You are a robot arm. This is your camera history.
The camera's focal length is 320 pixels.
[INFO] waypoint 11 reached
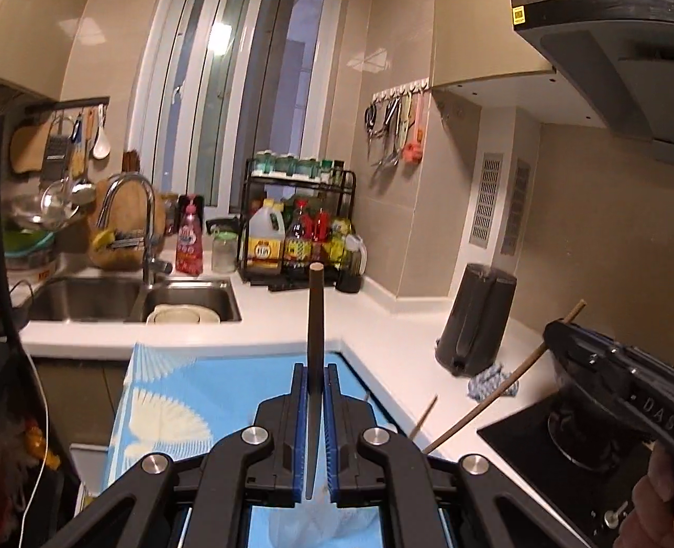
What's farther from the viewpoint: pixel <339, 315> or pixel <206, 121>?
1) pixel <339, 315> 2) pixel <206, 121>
2)
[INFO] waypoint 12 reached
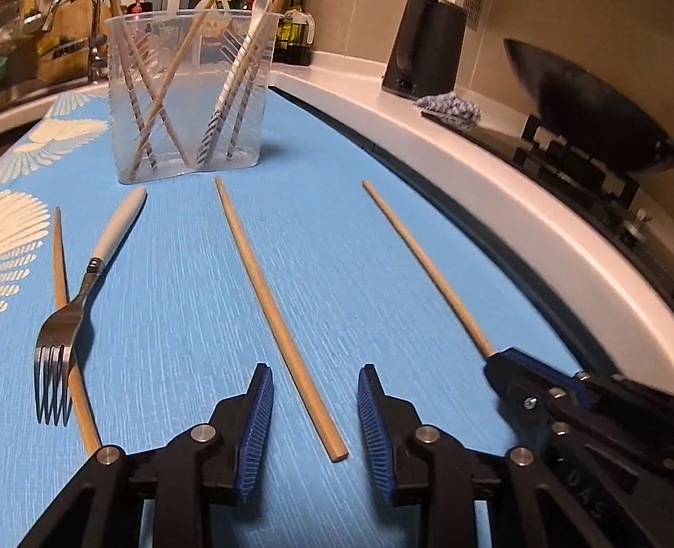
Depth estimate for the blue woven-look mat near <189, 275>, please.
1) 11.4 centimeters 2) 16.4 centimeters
2)
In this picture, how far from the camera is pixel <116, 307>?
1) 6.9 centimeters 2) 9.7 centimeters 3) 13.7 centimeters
3)
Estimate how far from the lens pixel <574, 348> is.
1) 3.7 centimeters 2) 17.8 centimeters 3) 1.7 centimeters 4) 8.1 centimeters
2)
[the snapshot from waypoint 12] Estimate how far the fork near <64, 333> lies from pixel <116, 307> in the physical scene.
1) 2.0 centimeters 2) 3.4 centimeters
2)
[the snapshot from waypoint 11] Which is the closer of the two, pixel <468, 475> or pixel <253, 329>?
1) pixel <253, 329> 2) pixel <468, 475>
2)
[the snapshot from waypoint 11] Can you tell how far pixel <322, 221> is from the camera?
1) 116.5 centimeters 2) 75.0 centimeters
1)
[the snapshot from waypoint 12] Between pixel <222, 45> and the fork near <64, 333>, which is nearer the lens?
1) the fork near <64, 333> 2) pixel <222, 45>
1)
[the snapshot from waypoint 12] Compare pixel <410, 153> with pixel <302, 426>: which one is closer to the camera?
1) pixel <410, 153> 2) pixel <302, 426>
2)
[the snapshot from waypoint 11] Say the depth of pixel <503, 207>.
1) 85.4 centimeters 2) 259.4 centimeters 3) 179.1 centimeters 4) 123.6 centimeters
1)
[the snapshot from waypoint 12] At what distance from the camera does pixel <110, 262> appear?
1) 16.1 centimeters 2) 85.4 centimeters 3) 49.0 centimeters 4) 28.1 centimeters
1)
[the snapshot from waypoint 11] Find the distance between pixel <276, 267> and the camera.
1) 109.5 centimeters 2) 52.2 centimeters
1)
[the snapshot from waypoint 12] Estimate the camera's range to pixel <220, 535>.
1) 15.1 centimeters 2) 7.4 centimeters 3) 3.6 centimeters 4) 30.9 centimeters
2)
